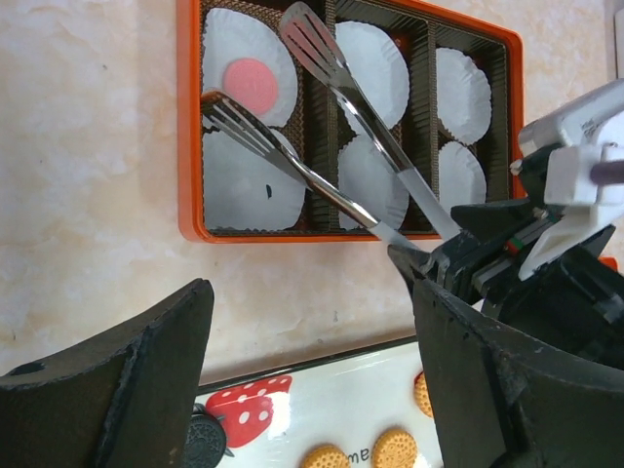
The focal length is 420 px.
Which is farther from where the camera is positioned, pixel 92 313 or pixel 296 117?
pixel 296 117

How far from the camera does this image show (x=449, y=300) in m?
0.121

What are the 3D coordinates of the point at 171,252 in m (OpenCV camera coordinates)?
(-0.105, 0.013, 0.312)

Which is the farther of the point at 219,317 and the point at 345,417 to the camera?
the point at 345,417

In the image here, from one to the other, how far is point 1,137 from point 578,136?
0.316 metres

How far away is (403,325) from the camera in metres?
0.413

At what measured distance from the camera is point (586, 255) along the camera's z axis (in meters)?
0.204

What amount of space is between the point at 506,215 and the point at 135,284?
0.257 metres

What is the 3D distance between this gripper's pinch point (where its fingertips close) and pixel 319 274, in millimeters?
222

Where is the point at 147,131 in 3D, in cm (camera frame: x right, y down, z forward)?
(-12.0, -7.5, 30.5)

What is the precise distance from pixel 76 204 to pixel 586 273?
0.304m

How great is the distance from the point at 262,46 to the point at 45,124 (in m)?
0.169

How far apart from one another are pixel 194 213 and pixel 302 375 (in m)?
0.172

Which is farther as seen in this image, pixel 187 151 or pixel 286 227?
pixel 286 227

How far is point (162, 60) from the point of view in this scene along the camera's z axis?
0.311 metres

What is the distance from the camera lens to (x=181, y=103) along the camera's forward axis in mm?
301

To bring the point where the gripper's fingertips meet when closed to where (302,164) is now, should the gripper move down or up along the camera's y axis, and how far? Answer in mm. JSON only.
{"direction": "up", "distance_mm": 74}

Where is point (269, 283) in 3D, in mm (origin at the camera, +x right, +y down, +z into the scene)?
(-35, 41, 349)

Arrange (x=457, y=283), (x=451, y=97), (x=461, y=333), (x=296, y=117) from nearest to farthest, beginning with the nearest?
(x=461, y=333), (x=457, y=283), (x=296, y=117), (x=451, y=97)

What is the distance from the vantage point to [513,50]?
1.372 feet

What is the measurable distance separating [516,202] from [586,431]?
0.235 metres

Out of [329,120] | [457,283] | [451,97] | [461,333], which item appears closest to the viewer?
[461,333]

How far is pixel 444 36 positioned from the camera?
0.400 m

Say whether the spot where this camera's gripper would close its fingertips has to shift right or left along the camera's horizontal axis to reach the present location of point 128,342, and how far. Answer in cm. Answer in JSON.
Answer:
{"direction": "left", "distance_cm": 3.8}

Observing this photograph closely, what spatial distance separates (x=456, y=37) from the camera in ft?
1.326

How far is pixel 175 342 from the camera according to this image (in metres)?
0.109

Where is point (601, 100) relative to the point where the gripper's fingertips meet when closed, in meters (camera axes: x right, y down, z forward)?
(0.107, -0.068, 0.005)
